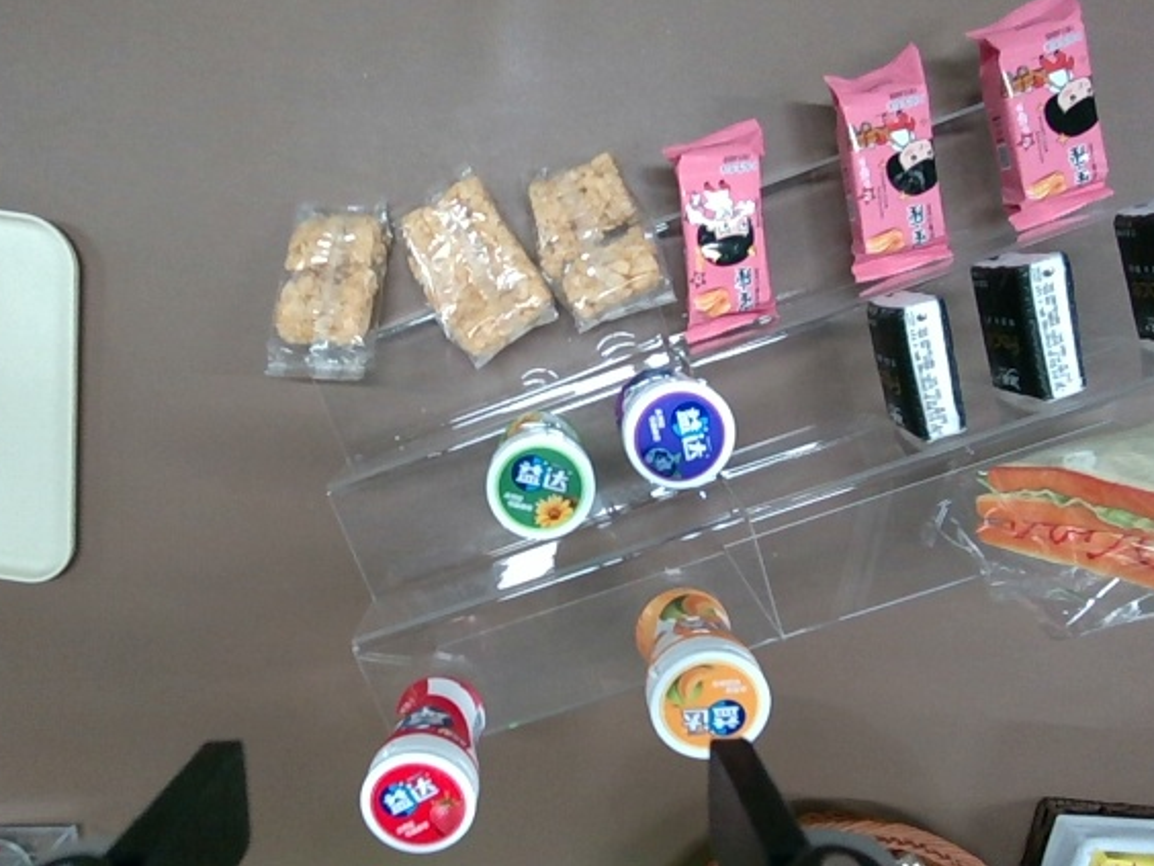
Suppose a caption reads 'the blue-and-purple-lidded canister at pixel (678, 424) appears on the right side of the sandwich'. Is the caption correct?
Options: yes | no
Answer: no
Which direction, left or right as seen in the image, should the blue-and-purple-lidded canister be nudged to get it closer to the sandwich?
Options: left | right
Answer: right
